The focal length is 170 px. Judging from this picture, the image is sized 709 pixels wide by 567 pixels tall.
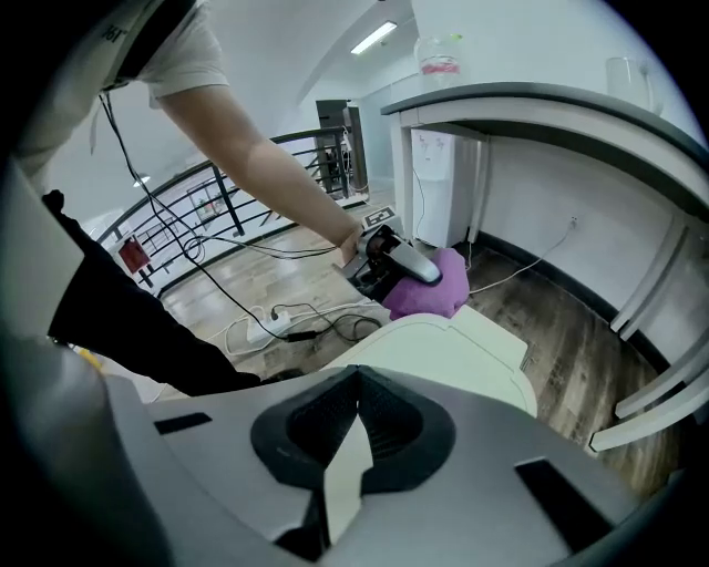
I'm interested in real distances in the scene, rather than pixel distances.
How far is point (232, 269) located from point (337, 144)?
189.1cm

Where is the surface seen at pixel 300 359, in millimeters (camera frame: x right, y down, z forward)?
(-227, 294, 613)

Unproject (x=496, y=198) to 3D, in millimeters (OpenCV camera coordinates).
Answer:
(874, -547, 805)

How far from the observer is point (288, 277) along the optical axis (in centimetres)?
106.7

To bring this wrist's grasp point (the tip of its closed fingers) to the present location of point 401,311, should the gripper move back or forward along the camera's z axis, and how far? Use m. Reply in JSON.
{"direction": "forward", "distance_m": 0.117}

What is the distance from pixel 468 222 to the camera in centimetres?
100.5

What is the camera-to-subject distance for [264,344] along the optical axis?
2.238 ft

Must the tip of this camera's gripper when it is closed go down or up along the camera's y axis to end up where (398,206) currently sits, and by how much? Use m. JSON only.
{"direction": "up", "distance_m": 0.364}

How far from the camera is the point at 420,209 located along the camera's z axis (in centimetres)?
102.8

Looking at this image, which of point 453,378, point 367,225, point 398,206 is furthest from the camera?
point 398,206

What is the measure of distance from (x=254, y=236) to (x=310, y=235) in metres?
0.75

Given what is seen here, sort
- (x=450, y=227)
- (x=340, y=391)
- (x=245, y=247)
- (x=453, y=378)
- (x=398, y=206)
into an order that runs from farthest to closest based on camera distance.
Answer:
(x=245, y=247), (x=450, y=227), (x=398, y=206), (x=453, y=378), (x=340, y=391)

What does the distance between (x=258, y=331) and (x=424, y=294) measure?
0.78 m

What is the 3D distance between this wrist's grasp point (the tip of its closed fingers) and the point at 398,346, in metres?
0.09

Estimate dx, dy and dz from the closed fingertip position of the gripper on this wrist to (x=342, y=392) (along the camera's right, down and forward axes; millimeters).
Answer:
(-2, 7, -22)

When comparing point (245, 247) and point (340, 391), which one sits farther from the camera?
point (245, 247)

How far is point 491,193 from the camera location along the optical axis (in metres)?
0.82

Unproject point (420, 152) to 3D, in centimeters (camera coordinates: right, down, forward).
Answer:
(37.2, -79.7, 81.0)

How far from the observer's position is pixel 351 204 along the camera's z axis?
6.863 ft

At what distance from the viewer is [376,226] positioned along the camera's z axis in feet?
0.88

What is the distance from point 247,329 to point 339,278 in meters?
0.56

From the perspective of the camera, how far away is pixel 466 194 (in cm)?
85.3

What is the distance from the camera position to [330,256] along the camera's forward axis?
3.909ft

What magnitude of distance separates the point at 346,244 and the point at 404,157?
43.0cm

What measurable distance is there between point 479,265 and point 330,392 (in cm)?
111.4

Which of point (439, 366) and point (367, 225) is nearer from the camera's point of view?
point (439, 366)
